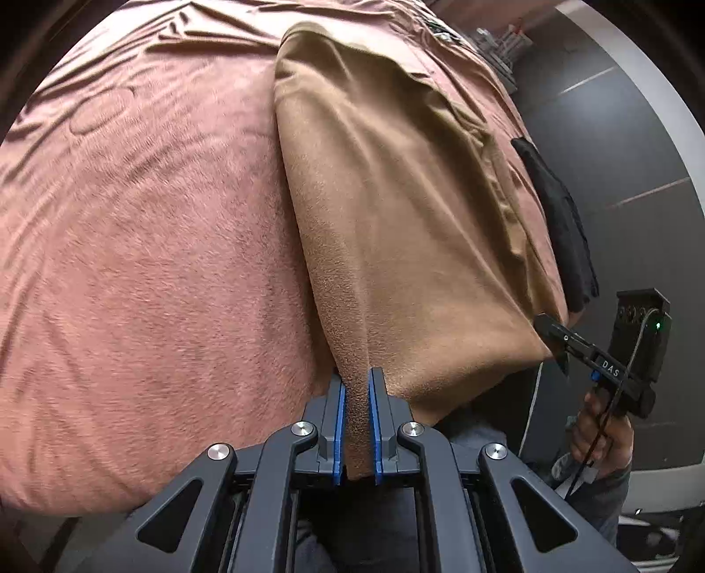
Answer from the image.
Range to the tan cloth near 397,212?
[1] 277 mm
[2] 166 mm

[2] 166 mm

I want to know how far the spot at 239,277 is from the camera.
[1] 127 mm
[2] 68 mm
[3] 36 mm
[4] 19 mm

[1] 127 mm

What's the camera's distance to the dark garment near 560,221?
[1] 138 mm
[2] 83 mm
[3] 231 mm
[4] 385 mm

[4] 385 mm

I need to know which of the spot at 513,287 and the pink bedspread near 132,243 is farther from the camera.
[1] the spot at 513,287
[2] the pink bedspread near 132,243

[1] the spot at 513,287

Checking: how far is the spot at 196,203 from my camera right now?
[1] 174 mm
[2] 249 mm
[3] 121 mm
[4] 358 mm

[3] 121 mm

